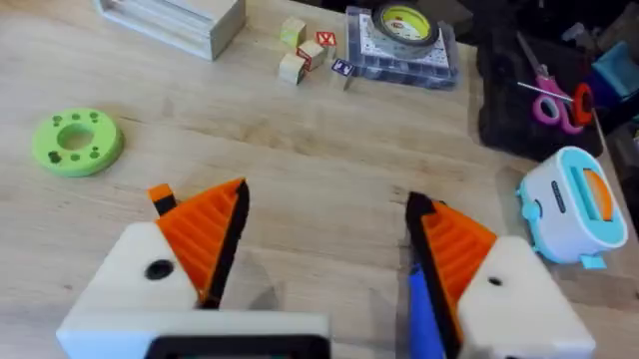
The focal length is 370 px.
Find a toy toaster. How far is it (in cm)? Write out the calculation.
Location: (569, 203)
Edges: (547, 160), (594, 268)
Span in the image = sqrt((594 - 547)**2 + (268 - 160)**2) = 118 px
True span ~ 14.0 cm
Distance from the camera = focal length * true span / span in the image = 370 * 14.0 / 118 = 43.9 cm
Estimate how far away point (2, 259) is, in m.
0.365
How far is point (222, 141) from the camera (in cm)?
48.1
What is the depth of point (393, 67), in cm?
57.0
